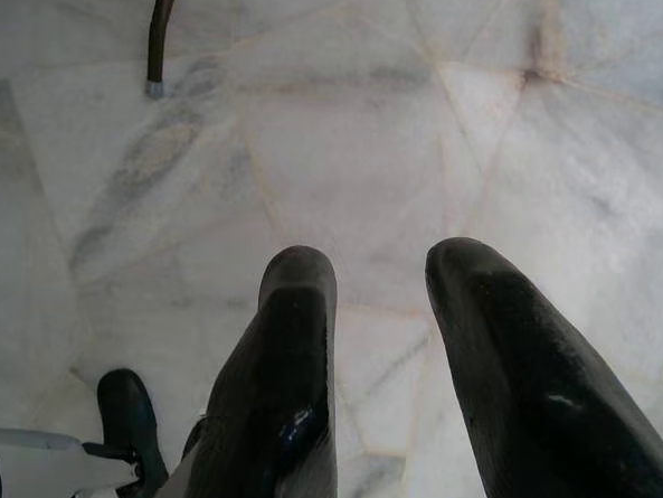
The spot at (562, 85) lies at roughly 66 centimetres from the camera.
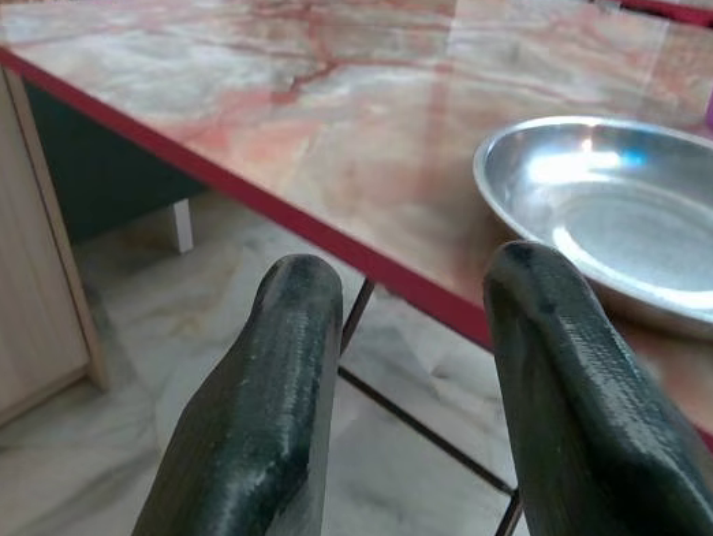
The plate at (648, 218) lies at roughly 31 centimetres from the camera.
